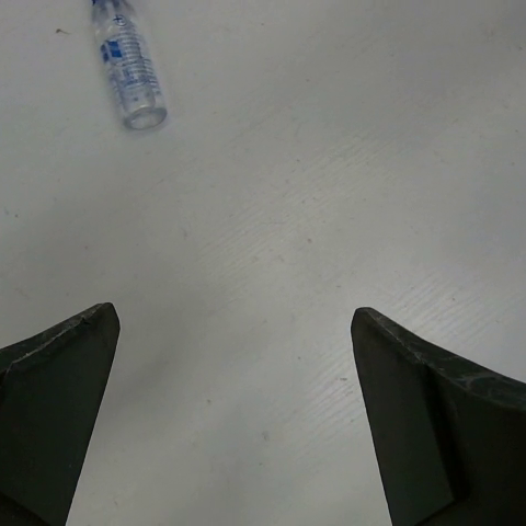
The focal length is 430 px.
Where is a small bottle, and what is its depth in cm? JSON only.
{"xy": [121, 43], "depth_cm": 29.8}
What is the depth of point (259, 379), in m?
0.298
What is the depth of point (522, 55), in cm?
32.2
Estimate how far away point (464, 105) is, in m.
0.318
